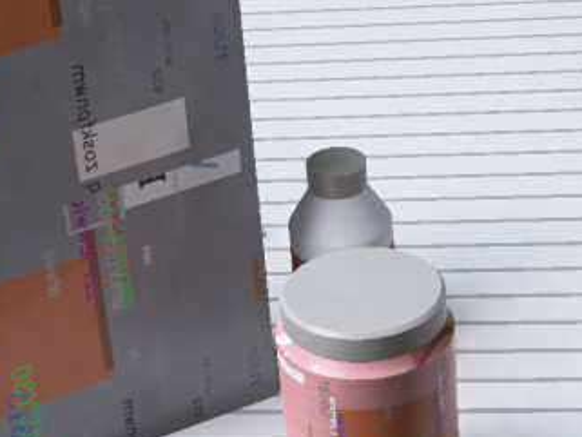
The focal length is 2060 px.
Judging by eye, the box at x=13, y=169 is 91.1 cm from the camera.
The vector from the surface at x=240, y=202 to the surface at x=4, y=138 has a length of 12.9 cm.
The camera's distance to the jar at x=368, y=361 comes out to 86.0 cm.
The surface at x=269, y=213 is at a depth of 119.7 cm.
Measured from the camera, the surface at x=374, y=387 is 86.2 cm away.
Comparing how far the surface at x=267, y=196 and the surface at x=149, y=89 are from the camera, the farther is the surface at x=267, y=196.
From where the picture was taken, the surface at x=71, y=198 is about 93.2 cm away.
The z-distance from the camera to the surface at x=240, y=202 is 97.7 cm.
